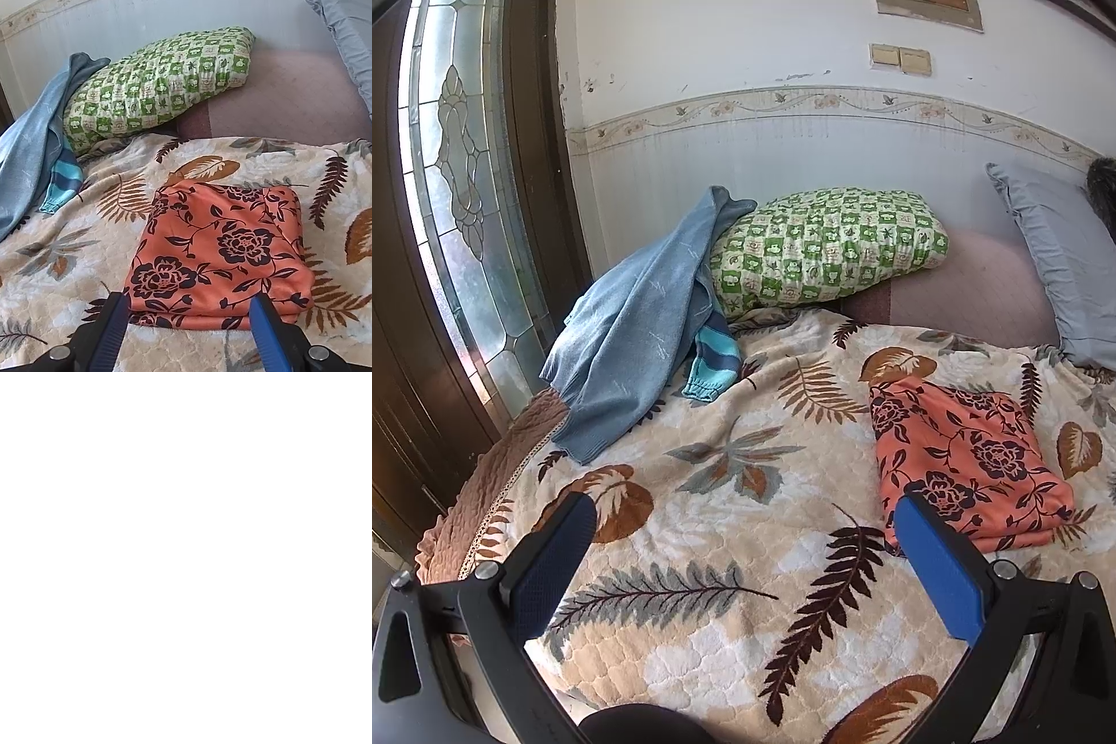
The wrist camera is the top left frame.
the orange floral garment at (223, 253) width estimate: 8.9 inches.
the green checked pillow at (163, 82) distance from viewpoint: 24.3 inches.
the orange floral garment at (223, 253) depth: 14.7 inches.
